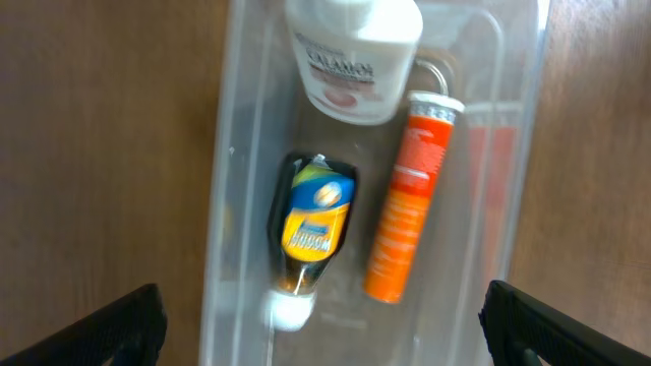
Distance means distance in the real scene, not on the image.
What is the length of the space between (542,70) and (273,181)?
20.4 cm

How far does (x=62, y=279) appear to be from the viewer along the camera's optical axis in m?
0.292

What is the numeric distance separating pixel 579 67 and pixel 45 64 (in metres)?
0.408

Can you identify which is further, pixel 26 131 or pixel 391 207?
pixel 26 131

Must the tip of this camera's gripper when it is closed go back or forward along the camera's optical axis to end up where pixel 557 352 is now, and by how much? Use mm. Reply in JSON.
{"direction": "back", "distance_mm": 29}

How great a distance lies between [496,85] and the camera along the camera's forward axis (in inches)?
8.88

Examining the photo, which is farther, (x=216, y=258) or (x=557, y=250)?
(x=216, y=258)

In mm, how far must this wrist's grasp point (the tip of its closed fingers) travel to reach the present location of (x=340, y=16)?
112

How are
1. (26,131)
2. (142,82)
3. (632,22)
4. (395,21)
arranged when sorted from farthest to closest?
(26,131)
(142,82)
(632,22)
(395,21)

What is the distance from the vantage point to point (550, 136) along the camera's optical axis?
22.3 centimetres

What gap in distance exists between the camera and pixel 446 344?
247 millimetres

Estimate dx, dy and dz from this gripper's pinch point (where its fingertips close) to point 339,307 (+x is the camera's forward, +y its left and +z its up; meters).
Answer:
(0.160, -0.010, -0.062)

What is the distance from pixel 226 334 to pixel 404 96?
236mm

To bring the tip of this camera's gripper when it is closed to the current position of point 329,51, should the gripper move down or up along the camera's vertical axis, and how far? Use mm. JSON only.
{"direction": "up", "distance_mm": 95}

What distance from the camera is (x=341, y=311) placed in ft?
0.839

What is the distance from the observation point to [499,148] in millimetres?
228

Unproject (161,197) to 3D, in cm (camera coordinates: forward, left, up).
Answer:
(26.9, 13.6, -1.1)

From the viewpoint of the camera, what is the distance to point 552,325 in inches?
2.66

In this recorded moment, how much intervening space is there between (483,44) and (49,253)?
0.394 metres

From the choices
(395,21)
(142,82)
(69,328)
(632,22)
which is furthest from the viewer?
(142,82)

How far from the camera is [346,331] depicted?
257 millimetres

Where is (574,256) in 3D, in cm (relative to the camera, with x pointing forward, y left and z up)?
(22.8, -17.2, -5.1)

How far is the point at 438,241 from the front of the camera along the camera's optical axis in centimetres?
24.0

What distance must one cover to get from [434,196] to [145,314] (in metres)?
0.198

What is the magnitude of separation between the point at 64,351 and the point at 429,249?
220mm

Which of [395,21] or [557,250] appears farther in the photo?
[557,250]

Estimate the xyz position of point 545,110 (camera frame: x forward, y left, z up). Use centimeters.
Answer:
(22.2, -14.8, 5.0)
